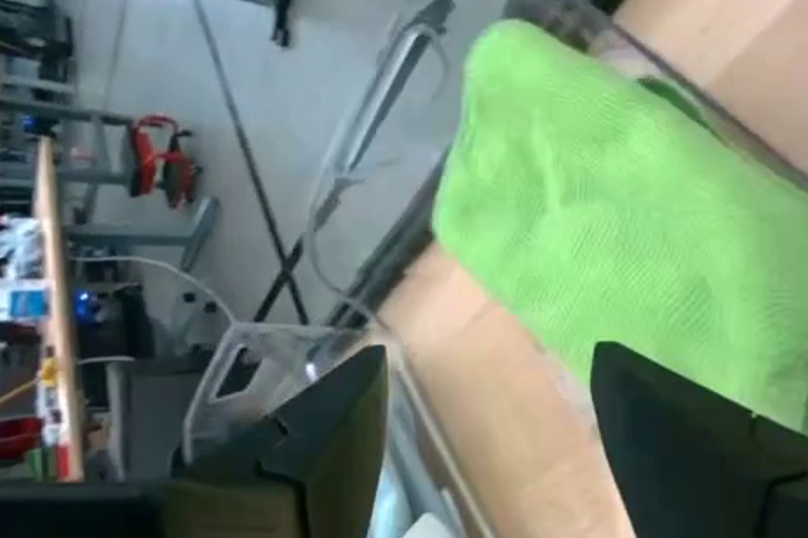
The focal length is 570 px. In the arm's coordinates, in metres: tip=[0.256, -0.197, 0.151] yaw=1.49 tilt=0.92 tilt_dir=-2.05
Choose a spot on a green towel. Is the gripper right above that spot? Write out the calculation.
Green towel: pixel (646, 246)
Spot straight below the gripper: (691, 328)
Offset right in the image: about -0.013 m
Offset up in the image: about 0.023 m
Image right, in the arm's axes = (cos(yaw), sin(yaw)) = (cos(1.49), sin(1.49)) = (0.081, 0.997)
Image up, in the arm's axes = (-sin(yaw), cos(yaw)) = (-0.997, 0.081)
Move = offset right * image right + offset up * image up = -0.013 * (0.081, 0.997) + 0.023 * (-0.997, 0.081) = (-0.024, -0.011) m
New position = tip + move = (0.256, -0.197) + (-0.024, -0.011) = (0.232, -0.208) m
Length of the move = sqrt((-0.024)^2 + (-0.011)^2) = 0.026 m
Lined up (within 0.02 m)? 0.026 >= 0.02, so no
